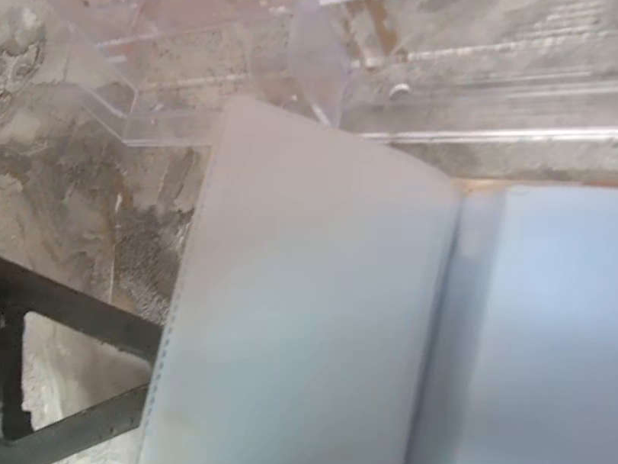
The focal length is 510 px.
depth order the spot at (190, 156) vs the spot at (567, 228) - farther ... the spot at (190, 156)
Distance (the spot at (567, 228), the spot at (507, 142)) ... 1.1 inches
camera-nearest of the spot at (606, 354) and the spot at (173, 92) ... the spot at (606, 354)
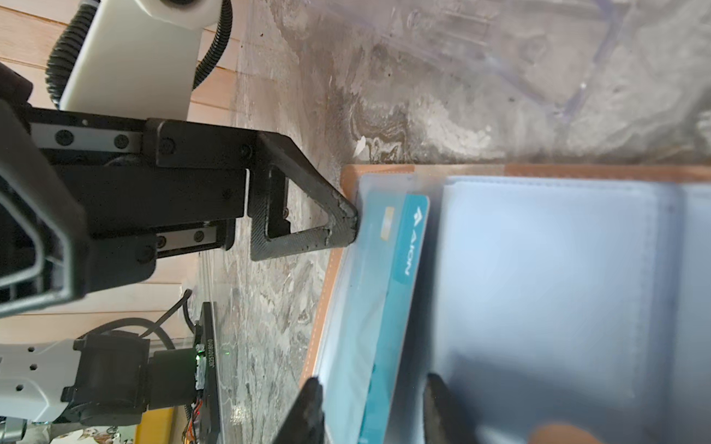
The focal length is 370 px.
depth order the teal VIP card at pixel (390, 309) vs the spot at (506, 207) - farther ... the teal VIP card at pixel (390, 309)
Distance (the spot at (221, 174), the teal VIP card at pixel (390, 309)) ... 4.2 inches
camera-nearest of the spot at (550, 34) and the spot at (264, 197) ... the spot at (550, 34)
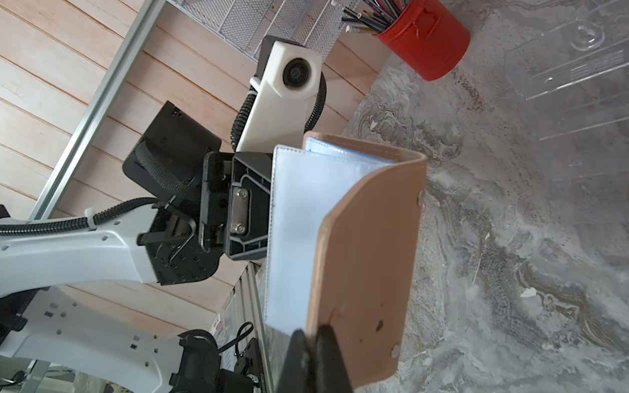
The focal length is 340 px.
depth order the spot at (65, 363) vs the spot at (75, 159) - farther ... the spot at (75, 159)
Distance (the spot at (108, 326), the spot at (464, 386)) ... 15.6 inches
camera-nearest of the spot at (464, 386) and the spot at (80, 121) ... the spot at (464, 386)
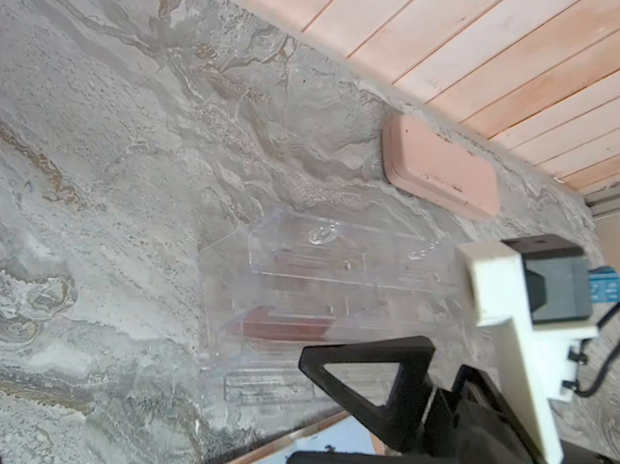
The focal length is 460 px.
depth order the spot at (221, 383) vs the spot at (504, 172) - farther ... the spot at (504, 172)
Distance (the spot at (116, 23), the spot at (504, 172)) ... 21.2 inches
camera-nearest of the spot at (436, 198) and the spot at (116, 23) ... the spot at (116, 23)
